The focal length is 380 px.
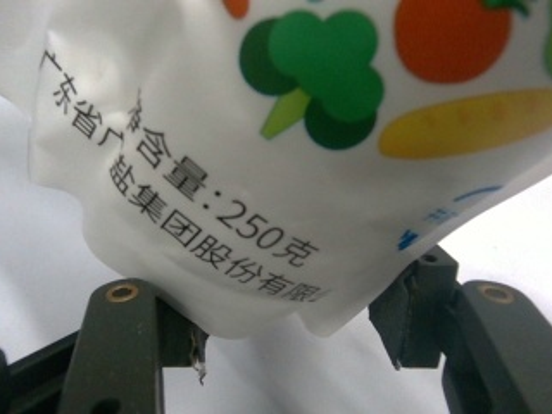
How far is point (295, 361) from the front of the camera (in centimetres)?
11.7

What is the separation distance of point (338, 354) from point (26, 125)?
17.3 cm

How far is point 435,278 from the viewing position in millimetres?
75

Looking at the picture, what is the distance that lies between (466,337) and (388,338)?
1.9 cm

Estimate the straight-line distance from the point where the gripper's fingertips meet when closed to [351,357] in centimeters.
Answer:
4.6

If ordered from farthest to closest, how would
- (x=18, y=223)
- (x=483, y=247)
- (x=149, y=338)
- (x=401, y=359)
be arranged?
(x=483, y=247) > (x=18, y=223) > (x=401, y=359) > (x=149, y=338)

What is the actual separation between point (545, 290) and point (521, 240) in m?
0.02

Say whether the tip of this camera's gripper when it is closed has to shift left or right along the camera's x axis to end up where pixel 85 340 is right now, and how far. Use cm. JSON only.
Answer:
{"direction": "left", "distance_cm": 3.2}

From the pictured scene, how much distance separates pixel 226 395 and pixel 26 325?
0.220 ft

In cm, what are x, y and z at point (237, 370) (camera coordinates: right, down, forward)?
(-1.2, 5.0, 11.3)

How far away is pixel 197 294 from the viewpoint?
0.07 m

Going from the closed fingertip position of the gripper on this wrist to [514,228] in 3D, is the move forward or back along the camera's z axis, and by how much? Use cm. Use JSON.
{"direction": "forward", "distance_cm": 5.4}

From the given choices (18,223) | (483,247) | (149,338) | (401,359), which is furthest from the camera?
(483,247)

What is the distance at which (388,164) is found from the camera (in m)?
0.06

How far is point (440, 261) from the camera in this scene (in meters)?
0.08

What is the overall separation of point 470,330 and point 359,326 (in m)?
0.06

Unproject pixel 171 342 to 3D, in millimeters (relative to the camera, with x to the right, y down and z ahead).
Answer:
(-22, 28, 77)

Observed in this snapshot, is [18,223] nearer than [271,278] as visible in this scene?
No

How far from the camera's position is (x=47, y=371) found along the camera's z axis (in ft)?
0.20

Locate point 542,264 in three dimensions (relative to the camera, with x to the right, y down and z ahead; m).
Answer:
(0.106, 0.023, 0.155)

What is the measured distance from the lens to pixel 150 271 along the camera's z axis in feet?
0.24

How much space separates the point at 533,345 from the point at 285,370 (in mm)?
72

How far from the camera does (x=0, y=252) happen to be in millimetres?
128

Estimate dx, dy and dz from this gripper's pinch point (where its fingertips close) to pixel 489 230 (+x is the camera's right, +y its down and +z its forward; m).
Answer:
(0.089, 0.001, 0.052)

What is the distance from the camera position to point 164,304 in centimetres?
7.6

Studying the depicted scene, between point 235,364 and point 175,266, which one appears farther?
point 235,364
